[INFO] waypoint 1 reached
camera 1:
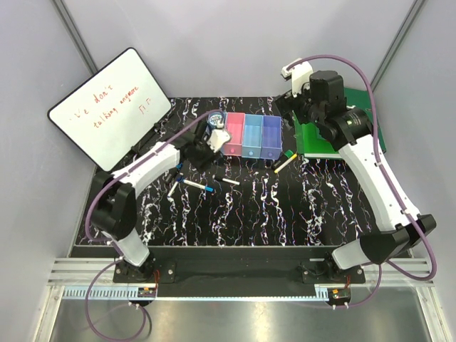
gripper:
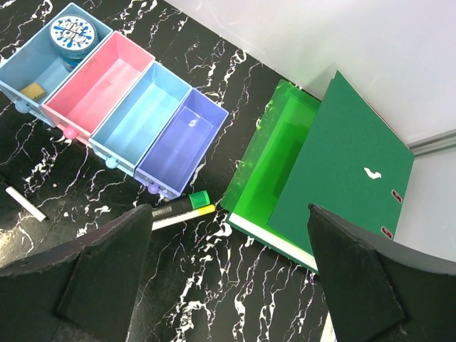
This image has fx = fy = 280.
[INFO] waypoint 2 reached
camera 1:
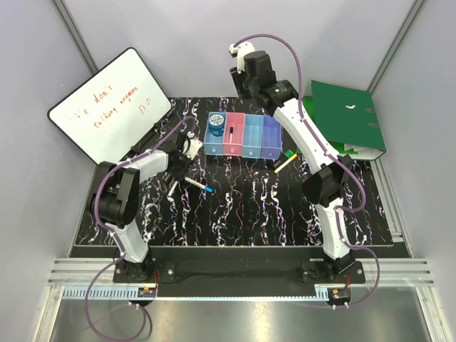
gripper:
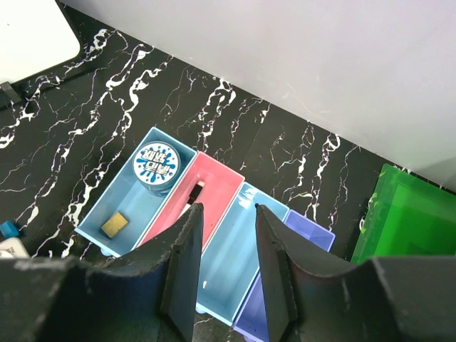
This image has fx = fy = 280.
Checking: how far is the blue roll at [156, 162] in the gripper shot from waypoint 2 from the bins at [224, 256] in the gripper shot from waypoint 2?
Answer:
roughly 6.9 in
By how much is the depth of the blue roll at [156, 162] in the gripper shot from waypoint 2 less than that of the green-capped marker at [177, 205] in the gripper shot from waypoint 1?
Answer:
4.2 in
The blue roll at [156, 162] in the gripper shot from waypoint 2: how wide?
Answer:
roughly 2.5 in
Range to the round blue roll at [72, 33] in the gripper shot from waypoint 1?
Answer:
roughly 16.2 in
